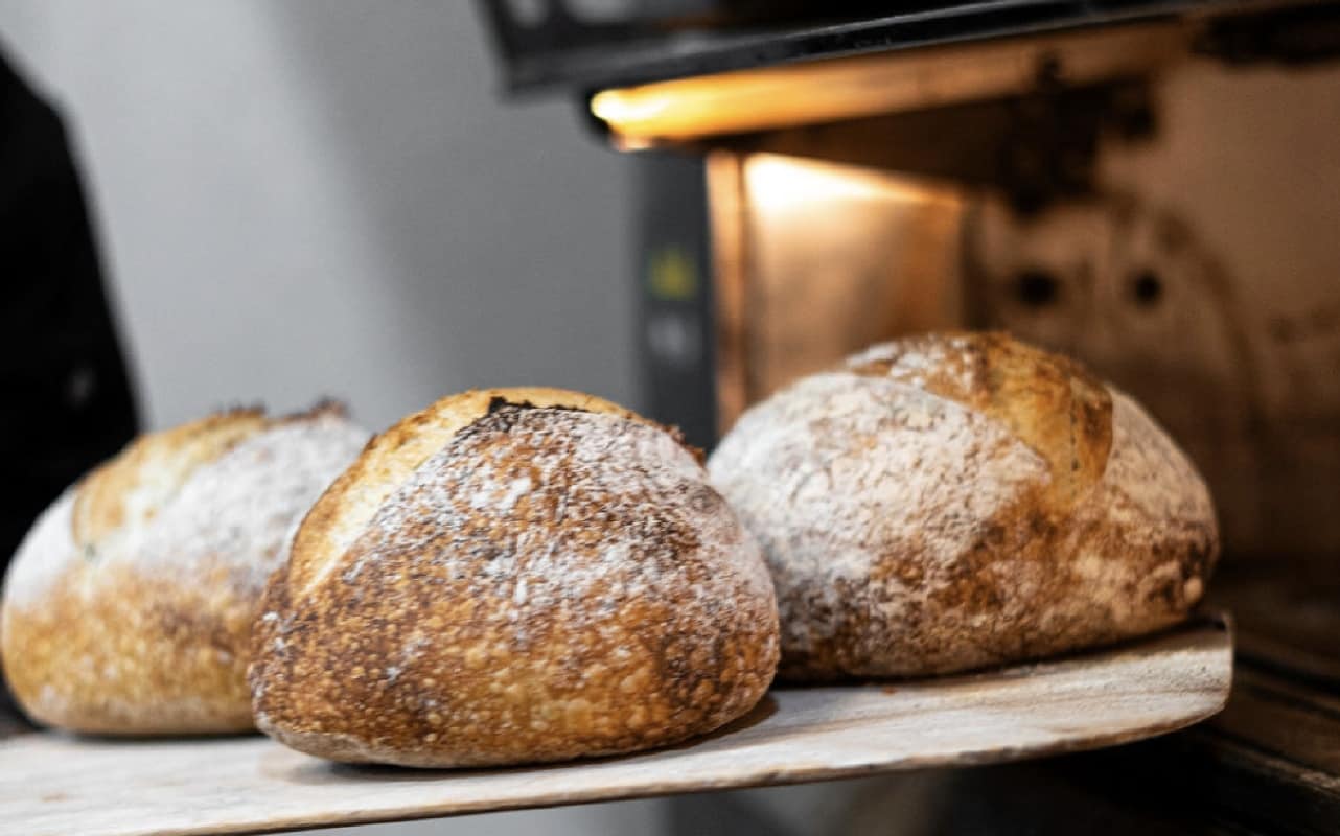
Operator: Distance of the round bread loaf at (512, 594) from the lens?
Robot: 785 mm
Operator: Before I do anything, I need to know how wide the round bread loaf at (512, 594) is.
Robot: 190 mm
